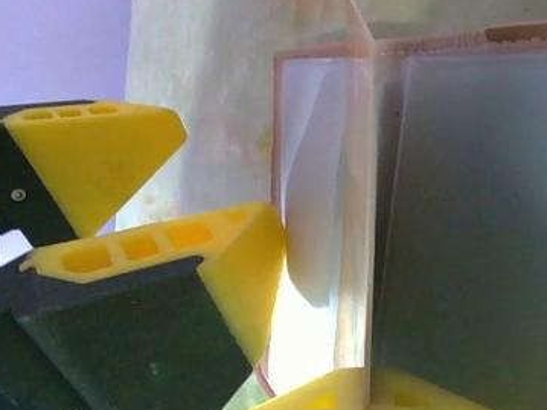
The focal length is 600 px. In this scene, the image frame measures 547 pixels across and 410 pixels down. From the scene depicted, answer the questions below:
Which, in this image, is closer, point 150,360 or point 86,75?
point 150,360

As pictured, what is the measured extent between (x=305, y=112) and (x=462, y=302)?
84 millimetres

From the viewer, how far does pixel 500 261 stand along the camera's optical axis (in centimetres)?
9.1

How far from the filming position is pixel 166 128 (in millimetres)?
250

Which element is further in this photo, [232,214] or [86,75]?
[86,75]

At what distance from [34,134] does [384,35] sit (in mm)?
148

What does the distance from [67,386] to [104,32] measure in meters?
0.586

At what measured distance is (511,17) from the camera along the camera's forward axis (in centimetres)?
9.3

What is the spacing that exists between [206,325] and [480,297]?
0.225 feet

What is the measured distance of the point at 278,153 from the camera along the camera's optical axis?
0.189 meters

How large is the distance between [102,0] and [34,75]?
0.106 metres

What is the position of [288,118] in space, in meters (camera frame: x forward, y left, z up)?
(0.181, -0.005, 0.027)

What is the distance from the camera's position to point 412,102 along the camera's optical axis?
0.113 m

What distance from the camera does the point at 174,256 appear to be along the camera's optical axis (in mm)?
141

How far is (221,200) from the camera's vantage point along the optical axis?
10.05 inches

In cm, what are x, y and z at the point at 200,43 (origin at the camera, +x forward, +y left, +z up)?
(30.6, 3.7, 8.3)

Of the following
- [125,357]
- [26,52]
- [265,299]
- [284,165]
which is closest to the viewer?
[125,357]

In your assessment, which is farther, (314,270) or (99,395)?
(314,270)

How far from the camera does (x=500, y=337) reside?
0.091 metres

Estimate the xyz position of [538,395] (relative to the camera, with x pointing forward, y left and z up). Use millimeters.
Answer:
(84, -39, -28)

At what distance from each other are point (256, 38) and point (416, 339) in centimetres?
14.2

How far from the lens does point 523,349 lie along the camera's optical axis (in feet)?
0.284

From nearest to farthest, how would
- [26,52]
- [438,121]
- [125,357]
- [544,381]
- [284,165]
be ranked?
[544,381] → [438,121] → [125,357] → [284,165] → [26,52]
